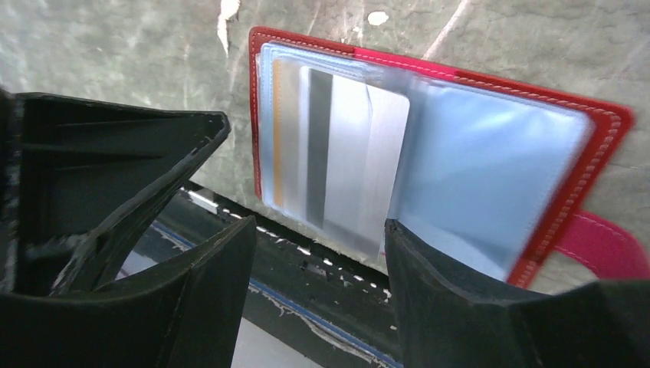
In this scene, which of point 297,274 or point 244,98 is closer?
point 244,98

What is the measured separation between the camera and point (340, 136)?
0.164 m

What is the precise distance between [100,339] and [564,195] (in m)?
0.150

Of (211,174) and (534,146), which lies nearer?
(534,146)

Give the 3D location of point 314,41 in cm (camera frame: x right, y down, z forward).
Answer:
(-0.8, -6.5, 15.3)

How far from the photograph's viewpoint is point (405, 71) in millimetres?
138

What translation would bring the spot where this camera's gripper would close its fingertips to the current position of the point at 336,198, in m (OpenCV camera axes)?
(0.009, -0.010, 0.036)

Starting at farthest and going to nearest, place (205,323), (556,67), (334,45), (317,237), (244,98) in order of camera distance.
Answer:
(317,237) → (244,98) → (334,45) → (556,67) → (205,323)

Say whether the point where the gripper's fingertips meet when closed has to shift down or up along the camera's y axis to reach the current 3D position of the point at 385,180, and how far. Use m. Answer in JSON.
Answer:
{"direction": "up", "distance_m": 0.020}

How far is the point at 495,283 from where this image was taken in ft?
0.250

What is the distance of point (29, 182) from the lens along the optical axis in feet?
0.394

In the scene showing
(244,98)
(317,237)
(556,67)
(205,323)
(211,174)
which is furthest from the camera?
(211,174)

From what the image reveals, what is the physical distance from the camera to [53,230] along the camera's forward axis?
0.400 ft

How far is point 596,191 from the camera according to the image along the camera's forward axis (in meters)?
0.124

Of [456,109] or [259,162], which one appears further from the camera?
[259,162]

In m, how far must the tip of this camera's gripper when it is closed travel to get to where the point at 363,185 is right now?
0.036

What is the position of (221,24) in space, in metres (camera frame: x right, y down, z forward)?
(-0.058, -0.084, 0.175)

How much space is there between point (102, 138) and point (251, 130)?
0.077 metres

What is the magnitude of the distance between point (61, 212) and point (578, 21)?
0.194 m

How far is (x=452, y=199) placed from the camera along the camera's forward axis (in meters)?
0.149

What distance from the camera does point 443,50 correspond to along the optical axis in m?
0.129

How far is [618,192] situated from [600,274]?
35 millimetres

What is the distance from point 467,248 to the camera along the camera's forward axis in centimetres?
15.2

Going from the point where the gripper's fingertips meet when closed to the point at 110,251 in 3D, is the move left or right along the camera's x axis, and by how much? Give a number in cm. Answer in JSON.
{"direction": "left", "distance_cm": 8.2}

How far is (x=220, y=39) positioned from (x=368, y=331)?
0.205 meters

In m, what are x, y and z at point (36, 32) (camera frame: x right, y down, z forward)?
(-0.242, -0.123, 0.271)
